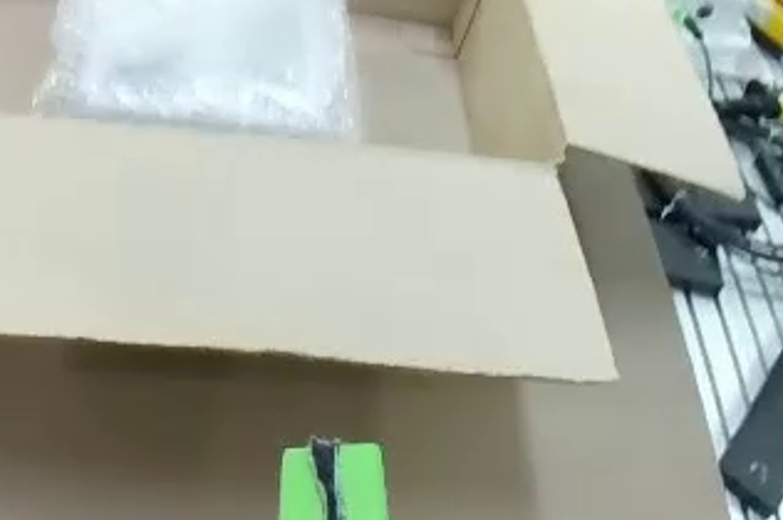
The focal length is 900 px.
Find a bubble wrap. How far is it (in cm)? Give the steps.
Position in the image: (194, 40)
Opposite edges: (55, 22), (348, 22)
Size in the image = 348 − 55 = 293 px
True size ≈ 17.1 cm
Distance from the camera = focal length × true size / size in the image = 900 × 17.1 / 293 = 52.5 cm
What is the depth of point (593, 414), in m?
0.45
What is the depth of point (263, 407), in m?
0.44
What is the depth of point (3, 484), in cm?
39.2
